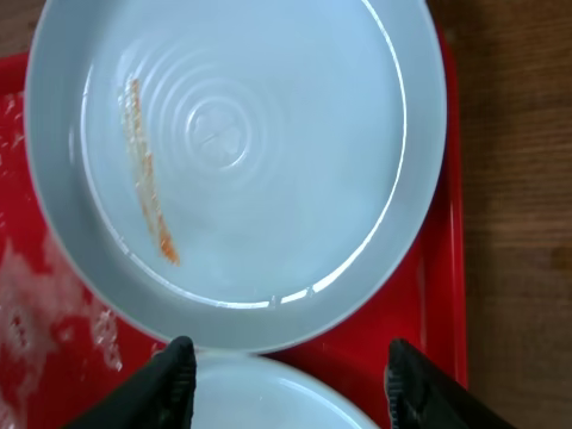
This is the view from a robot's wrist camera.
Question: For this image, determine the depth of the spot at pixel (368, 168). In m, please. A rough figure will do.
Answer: 0.16 m

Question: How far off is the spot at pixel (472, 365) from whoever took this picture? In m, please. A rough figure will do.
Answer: 0.15 m

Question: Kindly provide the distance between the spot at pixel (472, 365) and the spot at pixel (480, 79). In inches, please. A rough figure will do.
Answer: 4 in

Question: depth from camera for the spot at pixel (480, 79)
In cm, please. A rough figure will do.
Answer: 15 cm

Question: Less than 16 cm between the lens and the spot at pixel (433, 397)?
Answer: yes

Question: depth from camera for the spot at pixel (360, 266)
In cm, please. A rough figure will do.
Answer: 15 cm

